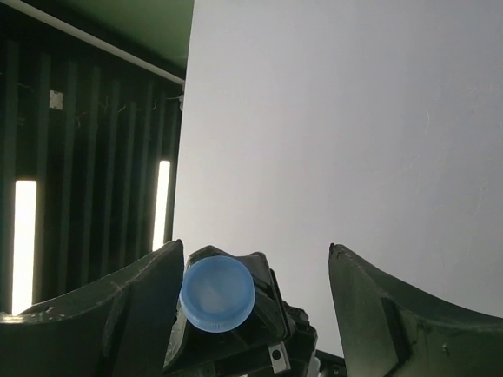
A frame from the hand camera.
The blue cap seen at (217,294) is positioned to the gripper's left.
